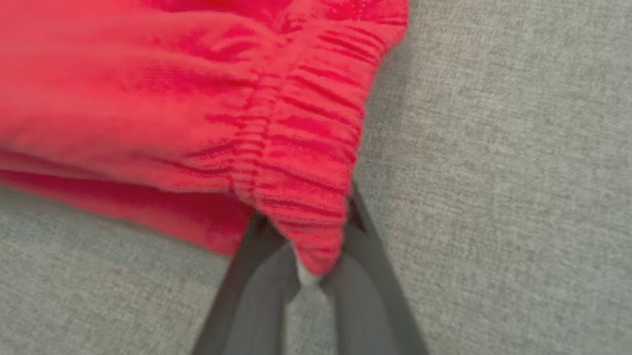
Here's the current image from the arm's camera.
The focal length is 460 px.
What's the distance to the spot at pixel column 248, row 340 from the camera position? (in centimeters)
About 6.4 cm.
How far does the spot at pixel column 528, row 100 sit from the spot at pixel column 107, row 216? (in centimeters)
About 12.5 cm.
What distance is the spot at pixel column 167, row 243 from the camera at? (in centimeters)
About 12.8 cm.
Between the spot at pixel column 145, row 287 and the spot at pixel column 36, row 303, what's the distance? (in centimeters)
About 3.6 cm.
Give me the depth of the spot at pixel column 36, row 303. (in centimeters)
About 13.1 cm.
